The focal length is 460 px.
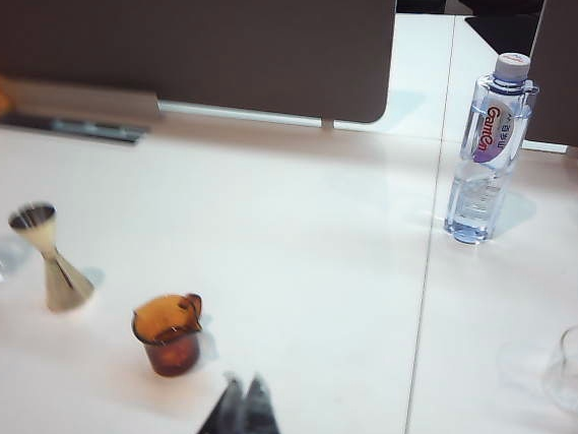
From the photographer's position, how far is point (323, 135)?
82.1cm

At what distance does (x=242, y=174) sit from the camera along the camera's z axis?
737 millimetres

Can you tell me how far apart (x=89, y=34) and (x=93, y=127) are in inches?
6.60

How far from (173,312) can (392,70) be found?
2.569 ft

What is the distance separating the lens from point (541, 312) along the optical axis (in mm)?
508

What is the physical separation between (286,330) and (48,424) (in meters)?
0.240

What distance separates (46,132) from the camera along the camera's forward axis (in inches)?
34.32

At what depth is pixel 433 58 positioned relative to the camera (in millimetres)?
1068

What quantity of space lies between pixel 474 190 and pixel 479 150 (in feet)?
0.183

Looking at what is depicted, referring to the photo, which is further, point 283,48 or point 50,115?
point 50,115

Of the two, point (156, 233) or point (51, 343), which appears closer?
point (51, 343)

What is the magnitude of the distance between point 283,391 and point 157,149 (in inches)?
20.14

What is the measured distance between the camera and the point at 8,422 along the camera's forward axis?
431 millimetres

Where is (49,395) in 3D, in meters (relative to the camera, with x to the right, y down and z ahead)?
(-0.231, 0.173, 0.452)

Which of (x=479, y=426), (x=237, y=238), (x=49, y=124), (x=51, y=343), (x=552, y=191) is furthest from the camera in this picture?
(x=49, y=124)

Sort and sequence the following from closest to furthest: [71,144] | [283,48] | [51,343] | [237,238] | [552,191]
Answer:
[51,343]
[237,238]
[552,191]
[283,48]
[71,144]

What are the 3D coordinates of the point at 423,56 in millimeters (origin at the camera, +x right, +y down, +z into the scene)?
(315, -377, 1081)

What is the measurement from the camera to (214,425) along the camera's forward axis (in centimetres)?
8.3

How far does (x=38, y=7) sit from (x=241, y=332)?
0.723 metres

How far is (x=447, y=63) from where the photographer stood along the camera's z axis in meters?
1.043

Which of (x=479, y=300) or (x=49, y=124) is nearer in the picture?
(x=479, y=300)

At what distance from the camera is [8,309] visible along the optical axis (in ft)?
1.768

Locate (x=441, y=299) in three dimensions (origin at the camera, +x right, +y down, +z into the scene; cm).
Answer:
(17.3, 9.3, 52.7)
